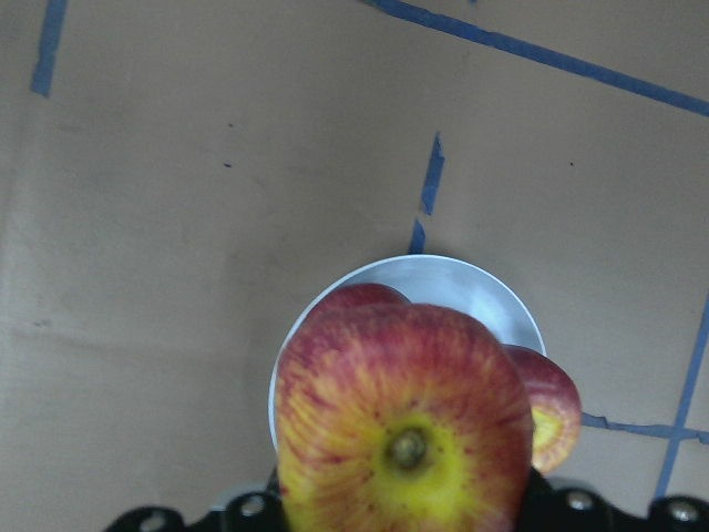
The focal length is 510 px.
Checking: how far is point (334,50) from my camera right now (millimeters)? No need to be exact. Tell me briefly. Approximately 302 millimetres.
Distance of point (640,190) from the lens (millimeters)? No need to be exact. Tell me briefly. Looks like 345 millimetres.
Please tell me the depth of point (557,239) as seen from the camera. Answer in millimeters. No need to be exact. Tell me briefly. 339 millimetres or so.
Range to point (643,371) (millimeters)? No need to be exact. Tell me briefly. Somewhere near 363 millimetres.
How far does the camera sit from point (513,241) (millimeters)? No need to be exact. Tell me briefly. The depth is 334 millimetres.
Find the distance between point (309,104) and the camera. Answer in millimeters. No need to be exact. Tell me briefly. 304 millimetres.
